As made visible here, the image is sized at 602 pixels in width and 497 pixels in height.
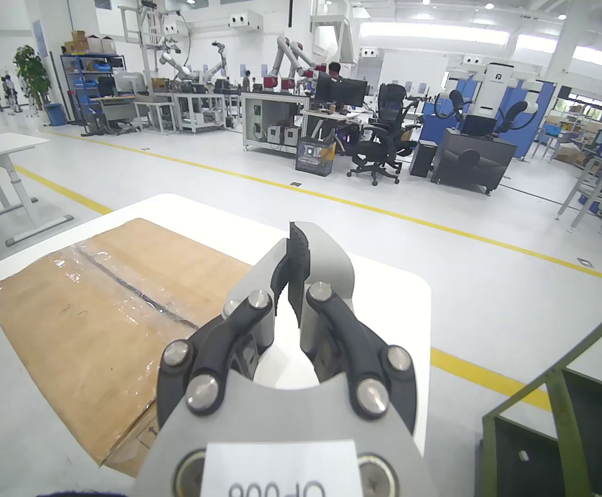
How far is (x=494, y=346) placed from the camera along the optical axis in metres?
1.090

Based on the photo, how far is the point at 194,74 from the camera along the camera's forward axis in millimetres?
4421

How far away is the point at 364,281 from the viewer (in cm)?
53.5

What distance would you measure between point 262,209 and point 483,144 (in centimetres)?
307.3

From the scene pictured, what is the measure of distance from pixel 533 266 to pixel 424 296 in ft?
6.787

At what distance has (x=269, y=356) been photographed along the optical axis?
0.377 meters

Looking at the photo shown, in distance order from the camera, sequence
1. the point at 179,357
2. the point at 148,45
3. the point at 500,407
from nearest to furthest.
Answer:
the point at 179,357 → the point at 500,407 → the point at 148,45

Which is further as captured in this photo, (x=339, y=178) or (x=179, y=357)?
(x=339, y=178)

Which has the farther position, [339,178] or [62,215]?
[339,178]

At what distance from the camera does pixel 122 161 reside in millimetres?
3039

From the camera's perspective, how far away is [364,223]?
2059mm

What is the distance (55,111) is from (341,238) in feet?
21.966

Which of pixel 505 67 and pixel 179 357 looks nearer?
pixel 179 357

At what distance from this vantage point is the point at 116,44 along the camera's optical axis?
4.703m

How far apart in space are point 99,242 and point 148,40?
6.496 metres

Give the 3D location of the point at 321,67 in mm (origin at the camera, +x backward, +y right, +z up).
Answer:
(-3443, 491, 2732)

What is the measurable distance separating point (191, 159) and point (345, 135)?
2.555 metres

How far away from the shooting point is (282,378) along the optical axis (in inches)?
13.78

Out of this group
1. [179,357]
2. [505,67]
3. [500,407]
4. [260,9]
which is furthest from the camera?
[260,9]

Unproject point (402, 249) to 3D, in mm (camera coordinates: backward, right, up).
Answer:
(-1754, 880, -75)

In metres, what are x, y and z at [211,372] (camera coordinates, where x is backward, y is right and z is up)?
(-0.064, -0.023, -0.038)

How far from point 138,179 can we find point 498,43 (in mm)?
7760

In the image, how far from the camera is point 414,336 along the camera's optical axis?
1.374 ft
